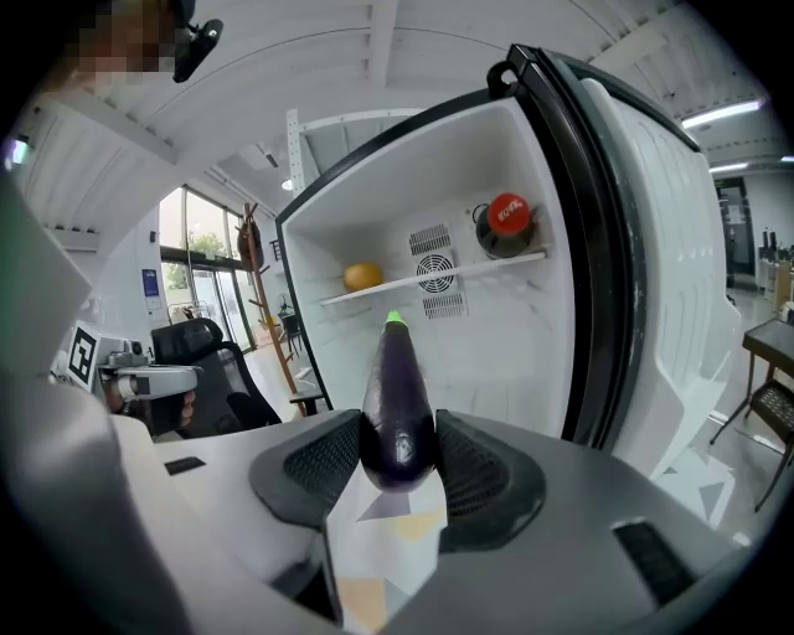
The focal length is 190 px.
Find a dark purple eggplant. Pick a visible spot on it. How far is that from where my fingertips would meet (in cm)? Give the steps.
Where the fingertips would meet: pixel (385, 406), depth ≈ 10.7 cm
Dark purple eggplant: pixel (398, 397), depth ≈ 10.8 cm
Forward = object depth - fingertip depth = 10.8 - 10.7 = 0.1 cm
Right of the fingertips ≈ 0.8 cm
Down from the fingertips ≈ -0.5 cm
Total distance = √(forward² + right² + down²) = √(0.1² + 0.8² + (-0.5)²) = 0.9 cm
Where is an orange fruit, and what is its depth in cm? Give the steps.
Pixel: (362, 277)
Opposite edges: (342, 281), (381, 271)
Size in the image = √((381 - 342)² + (281 - 271)²) = 40 px
Actual size ≈ 8.0 cm
Distance from the camera = focal length × actual size / size in the image = 190 × 8.0 / 40 = 38.0 cm
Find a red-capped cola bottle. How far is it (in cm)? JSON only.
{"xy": [506, 226], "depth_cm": 11.7}
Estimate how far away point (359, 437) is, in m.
0.099
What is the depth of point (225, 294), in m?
3.600
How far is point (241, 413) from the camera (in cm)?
63.1
